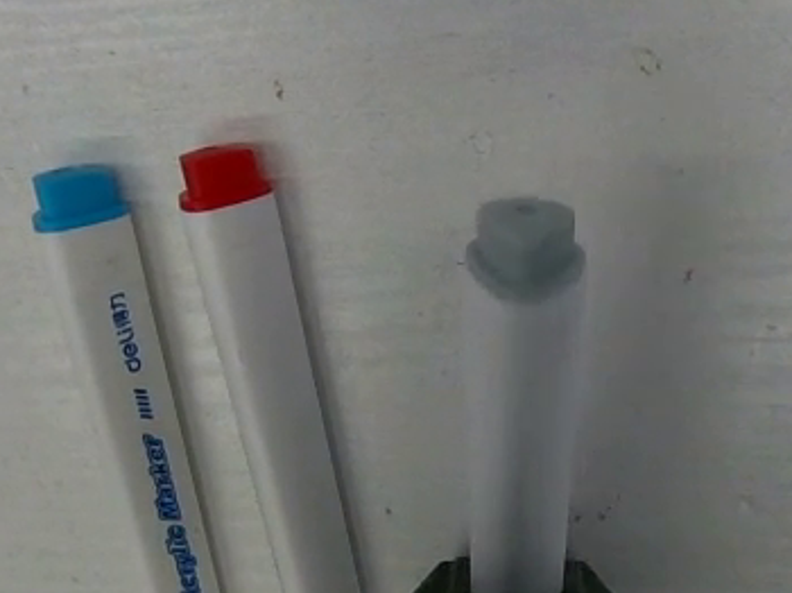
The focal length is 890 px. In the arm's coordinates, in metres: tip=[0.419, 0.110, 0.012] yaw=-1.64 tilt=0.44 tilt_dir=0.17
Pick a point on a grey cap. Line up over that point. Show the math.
Grey cap: at (526, 254)
Spot straight below the gripper: (512, 528)
Offset right in the image ≈ 0.004 m
Offset up in the image ≈ 0.052 m
Image right, in the arm's axes = (cos(yaw), sin(yaw)) = (cos(-1.64), sin(-1.64)) = (-0.069, -0.998)
Image up, in the arm's axes = (-sin(yaw), cos(yaw)) = (0.998, -0.069)
Move = offset right × image right + offset up × image up = 0.004 × (-0.069, -0.998) + 0.052 × (0.998, -0.069) = (0.052, -0.008) m
Goal = tip + move = (0.419, 0.110) + (0.052, -0.008) = (0.471, 0.102) m
Distance to move = √(0.052² + (-0.008)²) = 0.053 m
Lined up to begin with (within 0.02 m)? 0.053 ≥ 0.02, so no
